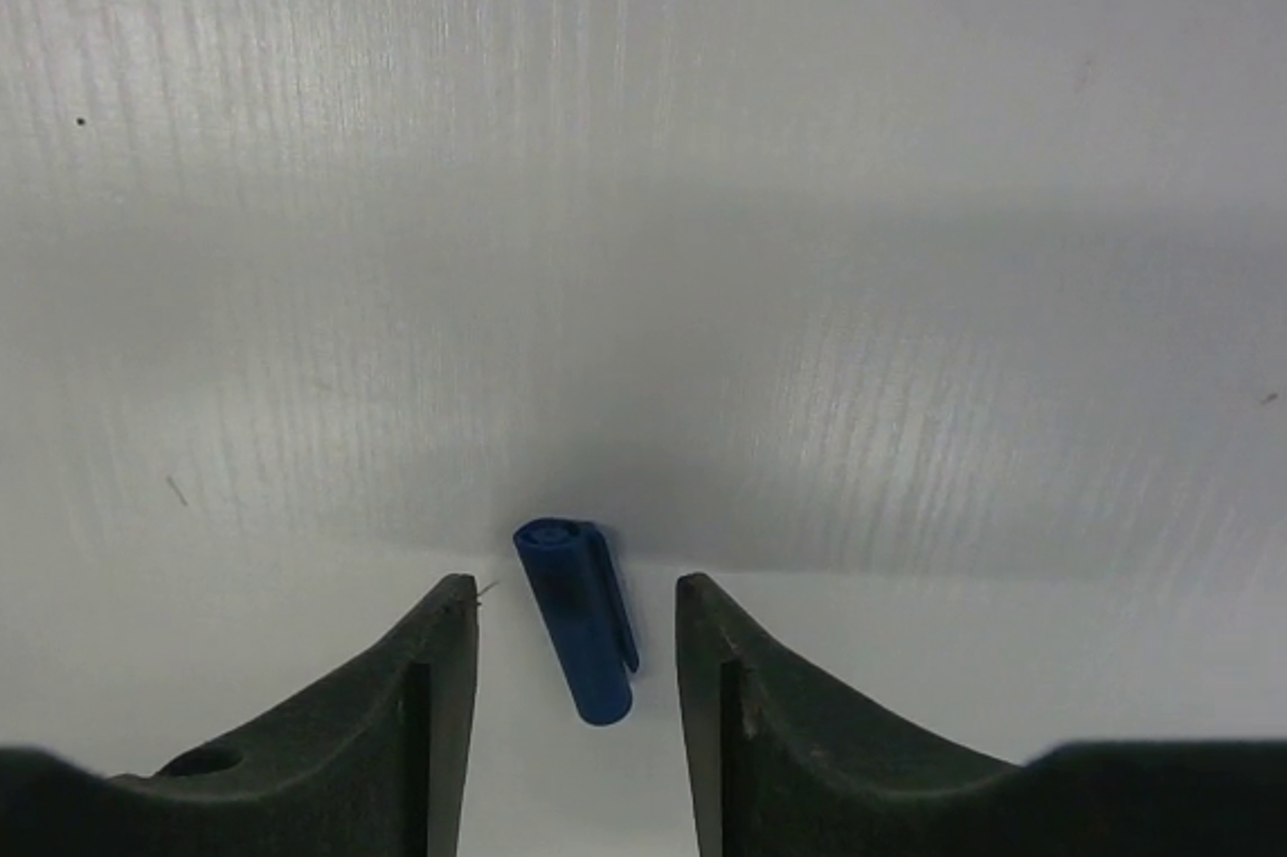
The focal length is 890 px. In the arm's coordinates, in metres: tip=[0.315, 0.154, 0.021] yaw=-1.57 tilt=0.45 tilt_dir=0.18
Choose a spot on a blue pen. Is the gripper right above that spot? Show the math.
Blue pen: pixel (563, 554)
Going straight down, the gripper lands at: (575, 590)
Gap right in the picture ≈ -0.002 m
Gap up in the picture ≈ 0.007 m
Picture right, in the arm's axes = (cos(yaw), sin(yaw)) = (cos(-1.57), sin(-1.57)) = (0.001, -1.000)
Picture up, in the arm's axes = (-sin(yaw), cos(yaw)) = (1.000, 0.001)
Move = gap right × picture right + gap up × picture up = -0.002 × (0.001, -1.000) + 0.007 × (1.000, 0.001) = (0.007, 0.002) m
New position = tip + move = (0.315, 0.154) + (0.007, 0.002) = (0.322, 0.156) m
Distance to move = √(0.007² + 0.002²) = 0.007 m
Lined up (within 0.02 m)? 0.007 < 0.02, so yes
